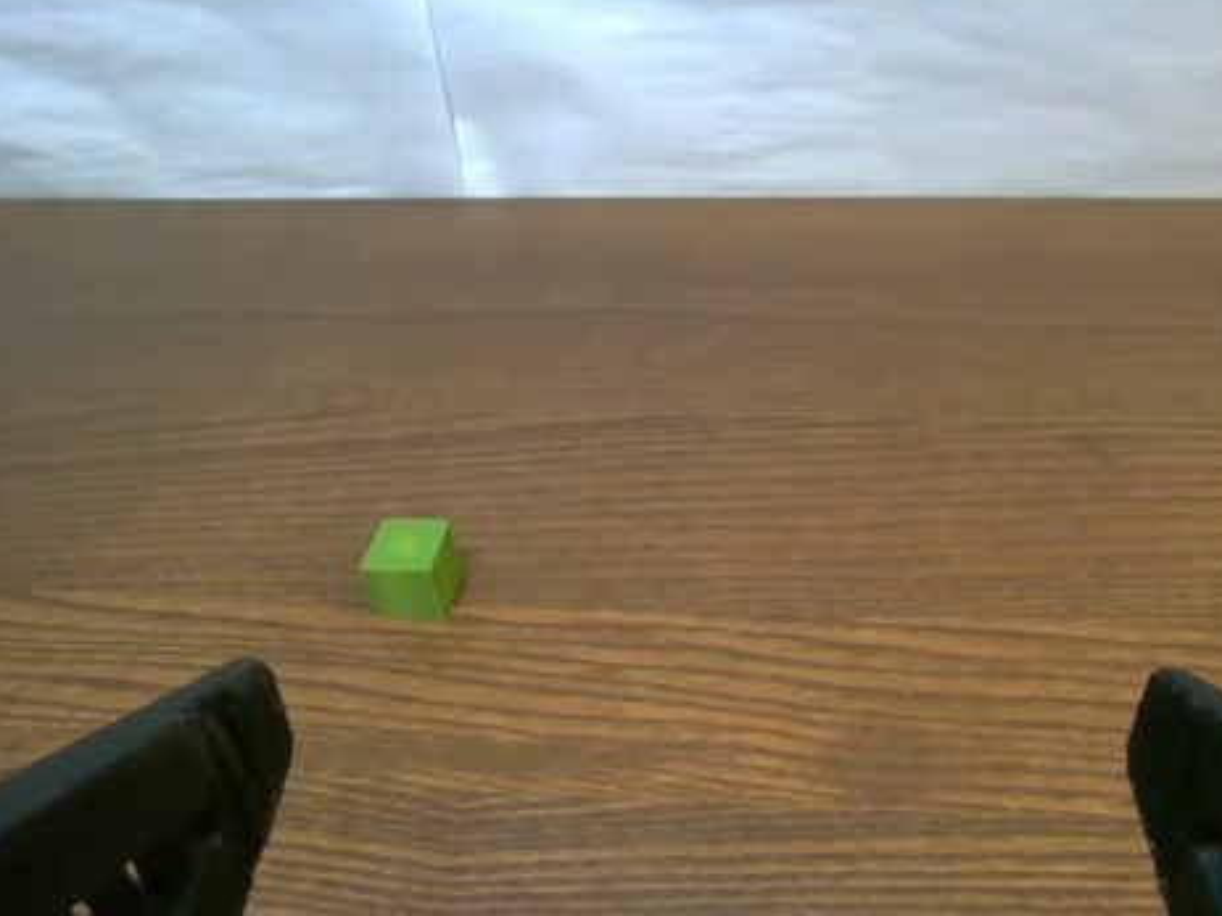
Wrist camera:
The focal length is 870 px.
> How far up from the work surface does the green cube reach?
0.9 inches
